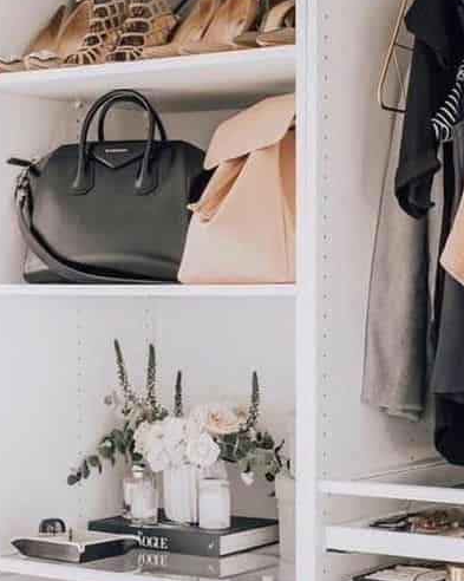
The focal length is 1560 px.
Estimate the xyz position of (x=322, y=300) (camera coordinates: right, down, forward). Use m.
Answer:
(0.14, 0.02, 2.45)

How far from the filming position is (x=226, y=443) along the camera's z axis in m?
2.92

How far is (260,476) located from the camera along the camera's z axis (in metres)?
3.06

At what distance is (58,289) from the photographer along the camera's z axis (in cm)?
275

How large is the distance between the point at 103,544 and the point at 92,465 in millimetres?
304

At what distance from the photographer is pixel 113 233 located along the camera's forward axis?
2.77m

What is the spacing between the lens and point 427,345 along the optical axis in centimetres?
250

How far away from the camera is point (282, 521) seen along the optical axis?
2.75 metres

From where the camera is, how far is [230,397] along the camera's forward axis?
123 inches

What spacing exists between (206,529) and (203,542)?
6cm

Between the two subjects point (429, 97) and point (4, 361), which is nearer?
point (429, 97)

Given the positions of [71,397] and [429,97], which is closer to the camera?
[429,97]

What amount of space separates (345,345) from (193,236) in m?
0.32

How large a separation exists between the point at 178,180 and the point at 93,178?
0.17 m

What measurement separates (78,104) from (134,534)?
86cm

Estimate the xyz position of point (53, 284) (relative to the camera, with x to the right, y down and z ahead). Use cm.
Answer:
(-32, -1, 284)

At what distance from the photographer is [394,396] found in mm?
2498

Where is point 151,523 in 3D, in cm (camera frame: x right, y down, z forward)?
(-15, 43, 289)

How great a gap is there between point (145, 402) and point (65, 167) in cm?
55

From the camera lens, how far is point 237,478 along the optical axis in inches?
122
